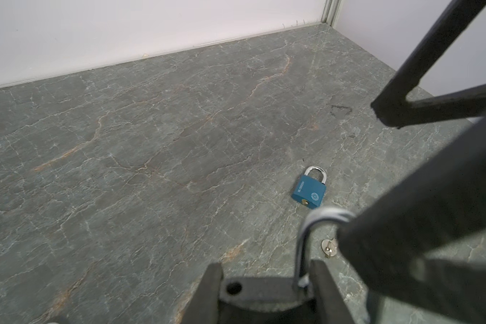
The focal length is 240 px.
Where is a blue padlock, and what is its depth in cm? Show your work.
Pixel: (308, 194)
Edge pixels: (299, 179), (324, 192)
Size in pixels = sqrt((324 - 299)^2 + (192 - 179)^2) = 28 px
Physical size: about 3.6 cm
Depth = focal length * physical size / size in pixels = 240 * 3.6 / 28 = 30.9 cm
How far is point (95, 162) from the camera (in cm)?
32.9
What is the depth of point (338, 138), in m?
0.413
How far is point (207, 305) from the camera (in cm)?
7.2
